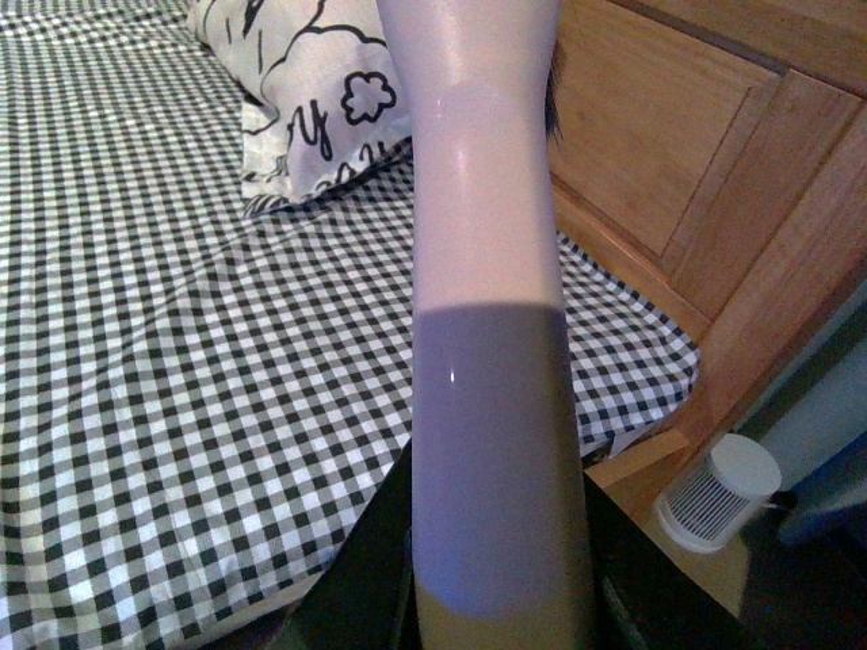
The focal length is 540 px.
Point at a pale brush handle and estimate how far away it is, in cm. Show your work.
Pixel: (481, 271)
Endpoints: (413, 328), (566, 320)
Span in pixels = √((566 - 413)² + (328 - 320)²) = 153 px
True span ≈ 2.3 cm
Depth = focal length × true span / span in pixels = 540 × 2.3 / 153 = 8.1 cm
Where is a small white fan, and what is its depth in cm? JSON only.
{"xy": [718, 493], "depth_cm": 79.0}
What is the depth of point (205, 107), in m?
0.801
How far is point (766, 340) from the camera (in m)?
0.495
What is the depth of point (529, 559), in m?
0.068
